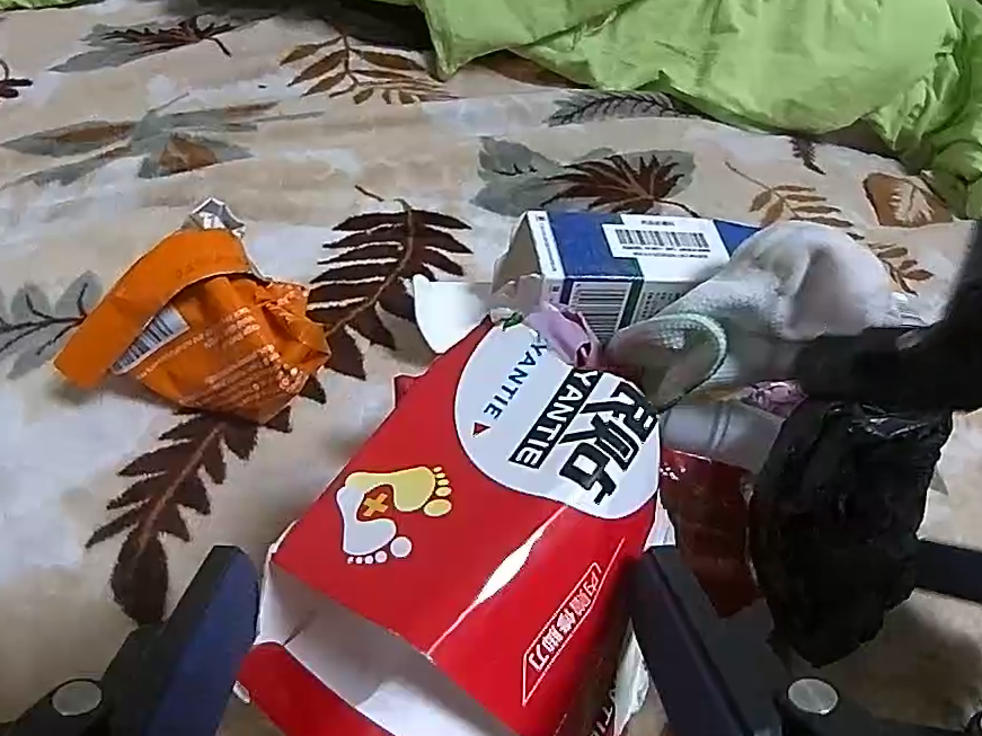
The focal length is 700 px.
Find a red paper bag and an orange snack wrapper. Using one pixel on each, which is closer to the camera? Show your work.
Red paper bag: pixel (471, 562), depth ≈ 10.3 cm
Orange snack wrapper: pixel (201, 348), depth ≈ 19.7 cm
Depths: 10.3 < 19.7
Closer to the camera: red paper bag
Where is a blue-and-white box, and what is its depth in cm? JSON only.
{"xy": [618, 269], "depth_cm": 22.9}
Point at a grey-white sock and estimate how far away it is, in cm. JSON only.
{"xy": [764, 303], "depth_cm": 19.2}
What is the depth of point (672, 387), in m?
0.21
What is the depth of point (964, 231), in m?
0.49
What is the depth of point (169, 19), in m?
0.48
